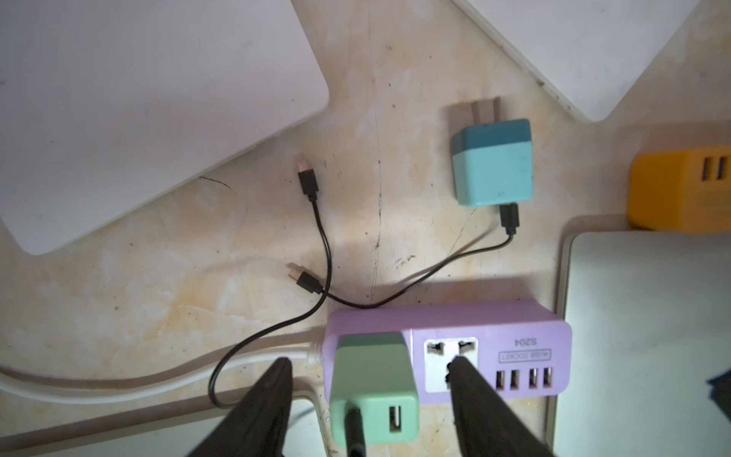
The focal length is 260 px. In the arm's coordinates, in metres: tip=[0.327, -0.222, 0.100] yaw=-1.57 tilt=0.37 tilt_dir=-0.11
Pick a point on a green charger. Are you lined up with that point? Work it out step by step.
Green charger: at (372, 387)
Going straight down, the gripper lands at: (362, 286)
Gap right in the picture: about 0.002 m
Gap up in the picture: about -0.018 m
Picture right, in the arm's axes = (cos(yaw), sin(yaw)) = (cos(-1.57), sin(-1.57)) = (0.001, -1.000)
Picture up, in the arm's axes = (-sin(yaw), cos(yaw)) = (1.000, 0.001)
Move = gap right * picture right + gap up * picture up = 0.002 * (0.001, -1.000) + (-0.018) * (1.000, 0.001) = (-0.018, -0.002) m
New position = tip + move = (0.327, -0.222) + (-0.018, -0.002) = (0.309, -0.224) m
Length of the move = sqrt((-0.018)^2 + (-0.002)^2) = 0.018 m
Lined up (within 0.02 m)? 0.018 < 0.02, so yes
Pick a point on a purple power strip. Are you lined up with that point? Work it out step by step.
Purple power strip: at (514, 336)
Going straight down, the gripper lands at: (362, 286)
Gap right in the picture: about 0.093 m
Gap up in the picture: about -0.020 m
Picture right, in the arm's axes = (cos(yaw), sin(yaw)) = (cos(-1.57), sin(-1.57)) = (0.001, -1.000)
Picture up, in the arm's axes = (-sin(yaw), cos(yaw)) = (1.000, 0.001)
Move = gap right * picture right + gap up * picture up = 0.093 * (0.001, -1.000) + (-0.020) * (1.000, 0.001) = (-0.020, -0.093) m
New position = tip + move = (0.327, -0.222) + (-0.020, -0.093) = (0.307, -0.315) m
Length of the move = sqrt((-0.020)^2 + (-0.093)^2) = 0.095 m
Lined up (within 0.02 m)? 0.095 >= 0.02, so no
